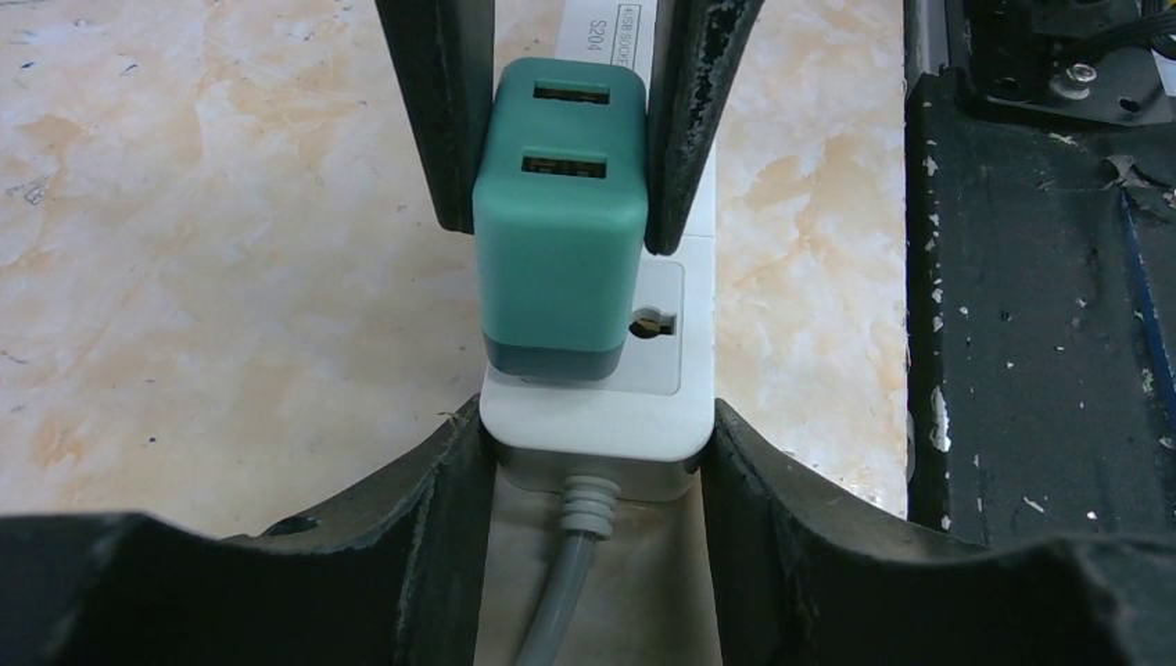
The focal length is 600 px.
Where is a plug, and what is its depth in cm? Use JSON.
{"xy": [560, 197], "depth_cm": 8.4}
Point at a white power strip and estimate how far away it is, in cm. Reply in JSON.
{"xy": [619, 429], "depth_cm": 11.8}
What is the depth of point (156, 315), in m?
0.16
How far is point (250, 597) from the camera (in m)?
0.05
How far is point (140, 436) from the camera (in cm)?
14.8
